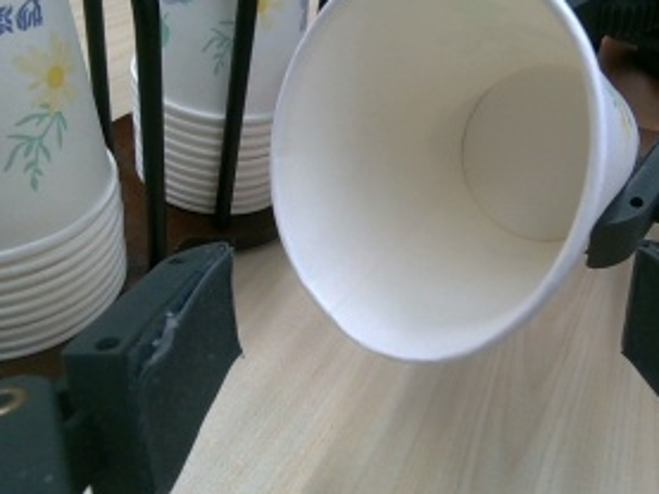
What distance is pixel (203, 17) from the camera at?
177 millimetres

How far is pixel (303, 412) beyond pixel (39, 112) as seen from the camera?
59 millimetres

If you measured straight from pixel (303, 412) to pixel (481, 438) with a ruler, what would you get?
69 millimetres

What's the difference between how far pixel (481, 438) is and how far pixel (412, 27) is from the camera?
88 millimetres

Quick one: depth of pixel (614, 454)?
200 millimetres

What's the camera's distance to pixel (165, 79)?
194 millimetres

